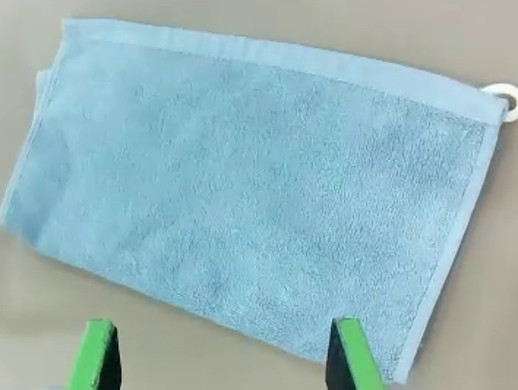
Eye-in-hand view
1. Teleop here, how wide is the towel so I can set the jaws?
186 millimetres or so.
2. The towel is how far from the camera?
Depth: 334 millimetres.
